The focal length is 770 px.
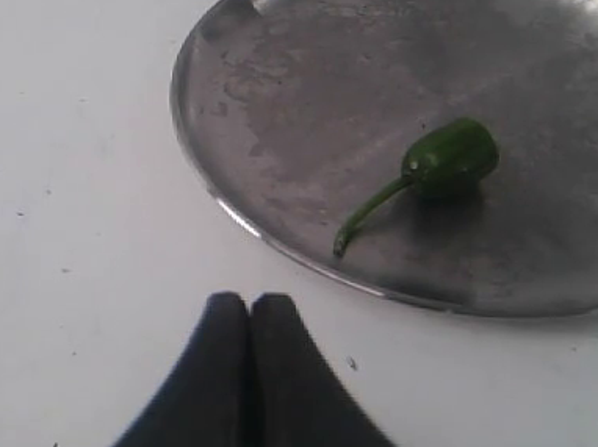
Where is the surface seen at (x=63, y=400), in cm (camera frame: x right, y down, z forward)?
(-7.7, 5.8, 25.4)

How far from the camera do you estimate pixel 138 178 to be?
1.066 ft

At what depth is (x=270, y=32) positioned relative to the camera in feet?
1.299

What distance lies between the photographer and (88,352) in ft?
0.873

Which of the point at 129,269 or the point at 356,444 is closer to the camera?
the point at 356,444

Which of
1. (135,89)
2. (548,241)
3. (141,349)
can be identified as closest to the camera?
(141,349)

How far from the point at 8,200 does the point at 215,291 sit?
0.099 metres

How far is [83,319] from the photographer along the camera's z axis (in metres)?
0.275

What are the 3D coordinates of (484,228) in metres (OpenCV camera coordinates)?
(0.072, 0.002, 0.309)

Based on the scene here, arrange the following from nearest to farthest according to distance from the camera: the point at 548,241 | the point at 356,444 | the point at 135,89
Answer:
the point at 356,444, the point at 548,241, the point at 135,89

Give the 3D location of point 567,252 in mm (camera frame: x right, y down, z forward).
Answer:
(101, 10, 304)

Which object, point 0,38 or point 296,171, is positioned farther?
point 0,38

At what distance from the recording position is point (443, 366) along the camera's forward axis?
0.885 feet

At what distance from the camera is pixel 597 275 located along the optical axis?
29.7 cm

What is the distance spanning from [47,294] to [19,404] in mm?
43

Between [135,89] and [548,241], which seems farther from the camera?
[135,89]

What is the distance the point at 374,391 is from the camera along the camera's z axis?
0.858 feet

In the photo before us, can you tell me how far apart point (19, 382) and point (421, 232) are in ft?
0.516

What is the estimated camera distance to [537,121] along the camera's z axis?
35.5cm

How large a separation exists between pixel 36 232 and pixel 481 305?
0.171 metres

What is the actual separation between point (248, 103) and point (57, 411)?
16.7 centimetres

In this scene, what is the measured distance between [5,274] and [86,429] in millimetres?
74

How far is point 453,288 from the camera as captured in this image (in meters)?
0.291
